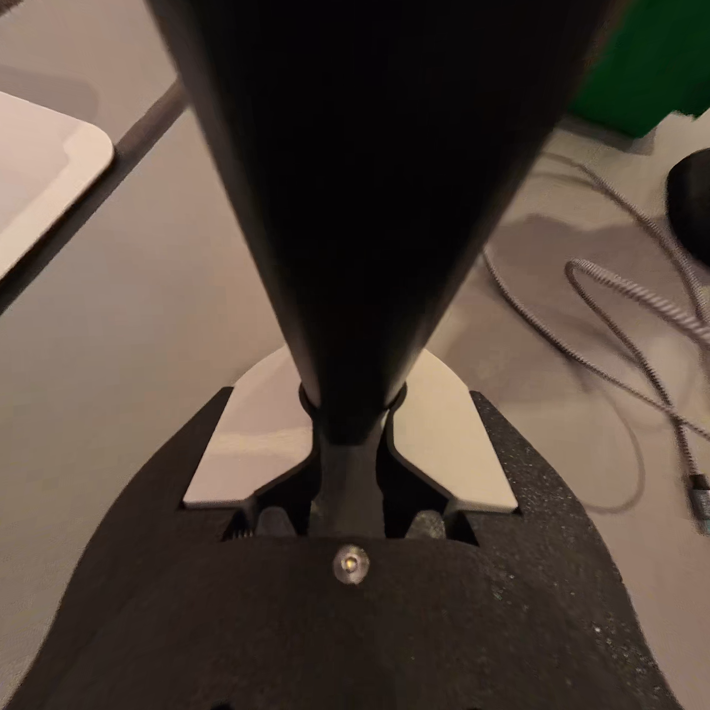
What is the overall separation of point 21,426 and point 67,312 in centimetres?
6.3

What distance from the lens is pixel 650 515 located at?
0.163 m

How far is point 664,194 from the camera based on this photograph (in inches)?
9.76

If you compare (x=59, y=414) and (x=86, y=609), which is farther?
(x=59, y=414)

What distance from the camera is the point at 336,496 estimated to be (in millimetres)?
151

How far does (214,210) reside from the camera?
0.657 ft

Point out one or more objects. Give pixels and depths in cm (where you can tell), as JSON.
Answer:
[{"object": "pale table", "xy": [134, 326], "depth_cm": 16.9}, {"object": "black hub", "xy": [357, 192], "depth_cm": 3.4}, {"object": "grey braided usb cable", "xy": [641, 293]}]

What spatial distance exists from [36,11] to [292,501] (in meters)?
0.442

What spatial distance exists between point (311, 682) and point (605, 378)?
8.77 inches

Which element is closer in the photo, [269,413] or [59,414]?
[269,413]

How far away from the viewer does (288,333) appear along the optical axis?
0.060 metres

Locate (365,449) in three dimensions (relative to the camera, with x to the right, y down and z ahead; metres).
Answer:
(0.006, 0.051, 0.160)

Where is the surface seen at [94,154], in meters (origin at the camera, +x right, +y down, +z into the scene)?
(-0.175, -0.135, 0.201)

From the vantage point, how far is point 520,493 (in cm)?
6.4

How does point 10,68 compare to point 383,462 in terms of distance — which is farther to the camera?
point 10,68

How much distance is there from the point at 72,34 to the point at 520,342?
0.423m

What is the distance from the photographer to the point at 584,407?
18.0cm

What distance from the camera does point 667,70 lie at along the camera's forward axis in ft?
0.725
